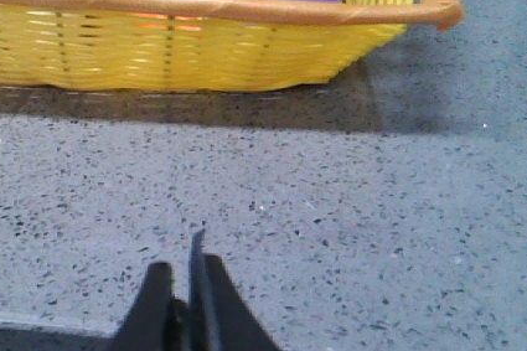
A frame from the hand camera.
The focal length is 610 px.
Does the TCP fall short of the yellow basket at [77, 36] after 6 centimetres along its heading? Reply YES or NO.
YES
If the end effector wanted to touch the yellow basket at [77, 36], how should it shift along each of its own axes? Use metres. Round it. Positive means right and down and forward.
(-0.04, -0.02, 0.15)
